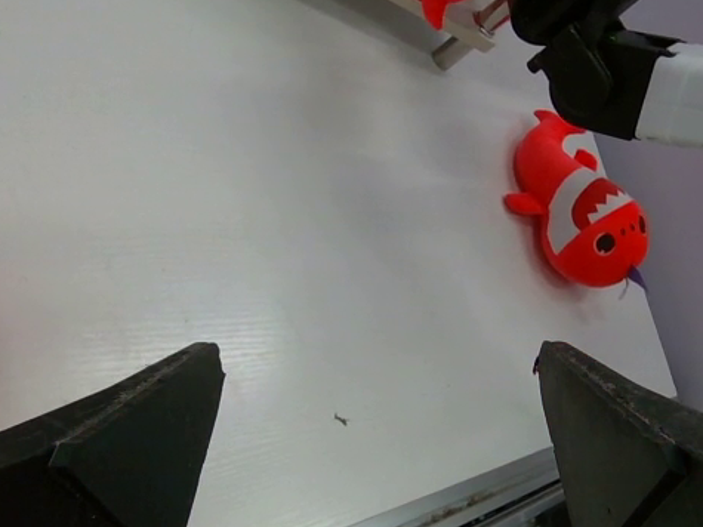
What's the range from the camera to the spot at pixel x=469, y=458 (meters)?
Somewhere near 0.470 meters.

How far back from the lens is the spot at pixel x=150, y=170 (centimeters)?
39.0 centimeters or so.

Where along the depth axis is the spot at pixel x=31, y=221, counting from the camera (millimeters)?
I'd estimate 338 millimeters.

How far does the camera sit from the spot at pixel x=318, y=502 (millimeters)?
It's roughly 379 millimeters from the lens.

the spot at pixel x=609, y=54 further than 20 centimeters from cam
Yes.

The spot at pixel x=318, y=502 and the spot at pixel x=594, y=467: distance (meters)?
Approximately 0.307 meters.

